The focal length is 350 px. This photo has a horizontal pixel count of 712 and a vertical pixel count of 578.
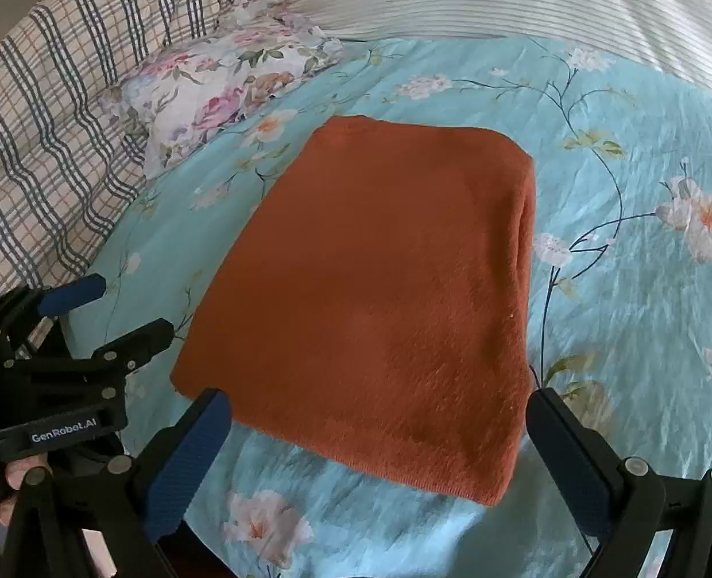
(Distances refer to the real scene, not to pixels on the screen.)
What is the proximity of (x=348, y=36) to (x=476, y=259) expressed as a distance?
23.48 inches

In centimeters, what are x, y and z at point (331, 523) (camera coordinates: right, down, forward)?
(-1.6, 13.2, 16.7)

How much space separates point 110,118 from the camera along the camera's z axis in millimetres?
467

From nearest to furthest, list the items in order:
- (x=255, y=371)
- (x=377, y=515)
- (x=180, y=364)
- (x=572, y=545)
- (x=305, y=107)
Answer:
(x=572, y=545), (x=377, y=515), (x=255, y=371), (x=180, y=364), (x=305, y=107)

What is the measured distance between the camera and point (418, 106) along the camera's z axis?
389 millimetres

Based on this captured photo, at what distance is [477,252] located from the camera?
0.709ft

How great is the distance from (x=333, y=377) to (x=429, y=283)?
7.9cm

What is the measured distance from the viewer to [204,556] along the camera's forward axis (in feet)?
0.621

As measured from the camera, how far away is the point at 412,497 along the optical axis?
6.59 inches

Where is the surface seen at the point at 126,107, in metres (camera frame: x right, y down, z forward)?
(-0.428, -0.332, 0.486)

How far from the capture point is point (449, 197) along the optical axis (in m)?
0.250

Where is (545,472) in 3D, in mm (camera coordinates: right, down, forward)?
(102, 100, 153)

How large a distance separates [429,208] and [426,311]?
0.088m

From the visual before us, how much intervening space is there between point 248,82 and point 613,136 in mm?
574

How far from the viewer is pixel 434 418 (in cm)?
16.6

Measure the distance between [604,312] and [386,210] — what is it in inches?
6.88

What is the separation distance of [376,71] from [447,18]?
6.20 inches

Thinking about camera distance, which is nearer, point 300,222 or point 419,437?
point 419,437

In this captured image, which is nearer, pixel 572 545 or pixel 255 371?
pixel 572 545

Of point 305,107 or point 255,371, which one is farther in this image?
point 305,107

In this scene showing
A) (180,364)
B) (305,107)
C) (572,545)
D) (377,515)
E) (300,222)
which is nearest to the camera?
(572,545)

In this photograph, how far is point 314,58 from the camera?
569 mm

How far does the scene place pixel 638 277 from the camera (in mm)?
198
